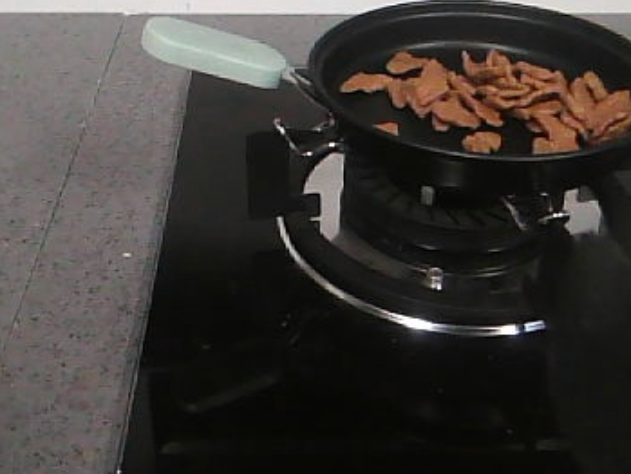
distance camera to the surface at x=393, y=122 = 42 centimeters
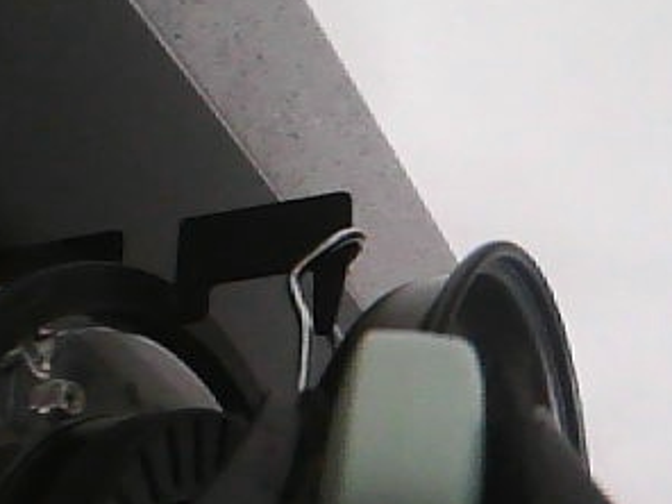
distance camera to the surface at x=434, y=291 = 20 centimeters
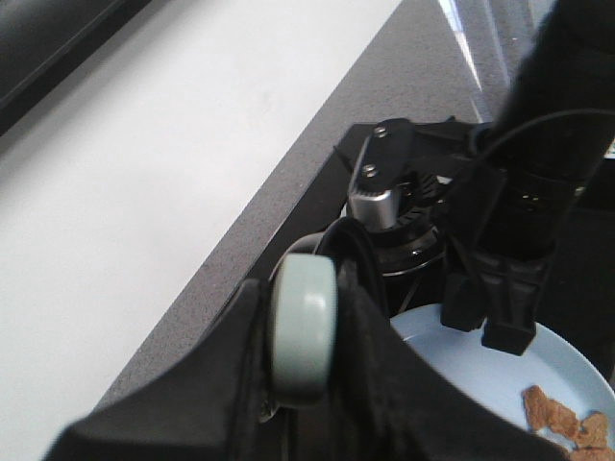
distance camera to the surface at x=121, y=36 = 55 centimeters
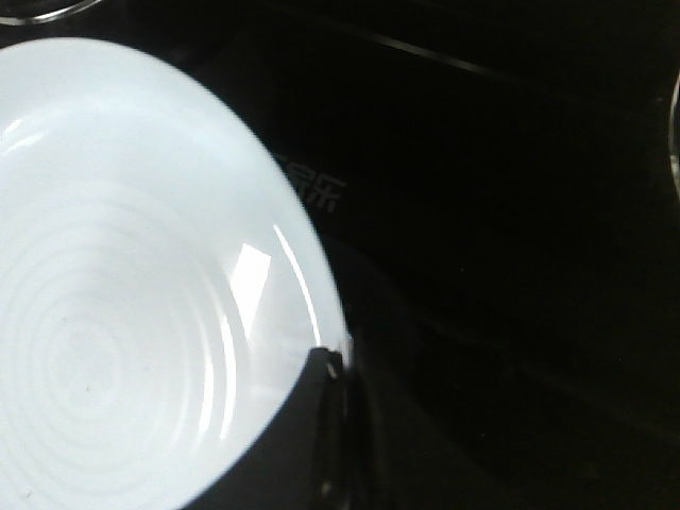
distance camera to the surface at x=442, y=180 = 22 centimeters
